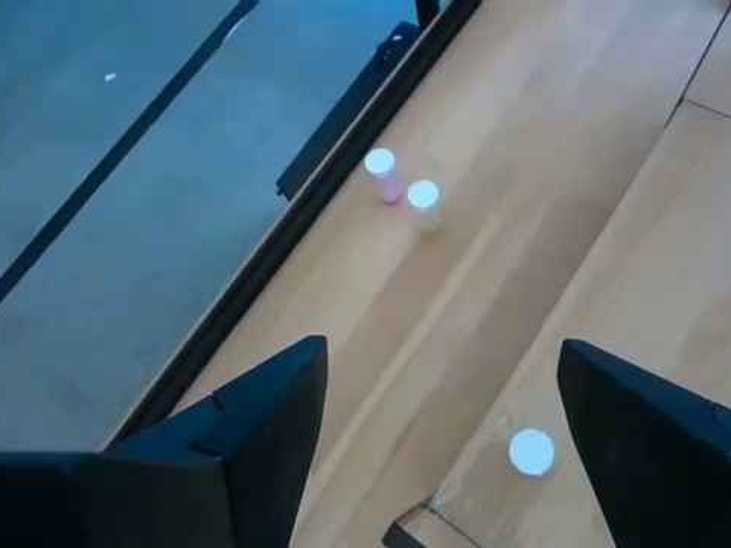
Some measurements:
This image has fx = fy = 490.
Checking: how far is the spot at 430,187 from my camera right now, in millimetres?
Estimated at 421 millimetres.
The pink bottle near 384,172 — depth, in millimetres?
About 439 millimetres.
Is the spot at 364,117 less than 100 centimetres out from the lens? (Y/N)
Y
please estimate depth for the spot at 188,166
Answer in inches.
Somewhere near 64.9 inches.
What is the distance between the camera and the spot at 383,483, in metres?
Close to 0.404 metres.
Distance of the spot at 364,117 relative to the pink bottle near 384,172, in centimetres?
Roughly 10.7 centimetres.
